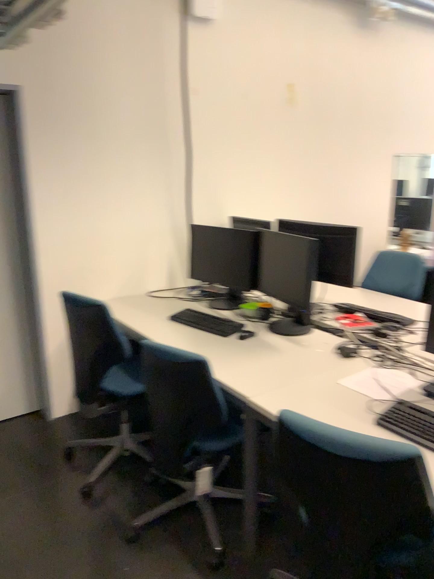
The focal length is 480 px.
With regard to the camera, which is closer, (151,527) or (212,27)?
(151,527)

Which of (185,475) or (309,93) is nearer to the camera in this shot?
(185,475)

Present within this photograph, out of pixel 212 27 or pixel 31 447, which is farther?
pixel 212 27

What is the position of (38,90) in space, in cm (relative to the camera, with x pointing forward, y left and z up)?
(267, 98, 107)

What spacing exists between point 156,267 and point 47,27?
5.10 ft

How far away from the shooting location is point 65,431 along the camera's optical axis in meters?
2.95

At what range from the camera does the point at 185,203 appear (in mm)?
3381

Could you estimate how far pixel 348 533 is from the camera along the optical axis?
4.03ft

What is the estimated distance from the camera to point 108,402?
100 inches

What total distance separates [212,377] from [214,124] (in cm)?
204

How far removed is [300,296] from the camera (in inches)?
96.0

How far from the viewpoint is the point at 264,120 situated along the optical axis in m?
3.61

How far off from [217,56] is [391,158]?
209 centimetres

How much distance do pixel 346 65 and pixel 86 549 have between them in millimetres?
3856

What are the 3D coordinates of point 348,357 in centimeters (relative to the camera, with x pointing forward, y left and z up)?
(223, -61, -34)

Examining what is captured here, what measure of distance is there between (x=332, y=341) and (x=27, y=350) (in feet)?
6.44

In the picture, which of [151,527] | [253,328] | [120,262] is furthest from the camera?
[120,262]

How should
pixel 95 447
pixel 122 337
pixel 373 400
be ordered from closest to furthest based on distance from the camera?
pixel 373 400
pixel 122 337
pixel 95 447

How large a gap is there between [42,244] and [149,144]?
0.93 metres

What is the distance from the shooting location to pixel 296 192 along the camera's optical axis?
3.95 metres

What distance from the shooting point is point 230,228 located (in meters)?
3.06

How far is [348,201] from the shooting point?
4320 millimetres

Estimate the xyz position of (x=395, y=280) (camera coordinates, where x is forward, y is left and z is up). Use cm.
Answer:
(340, -127, 2)
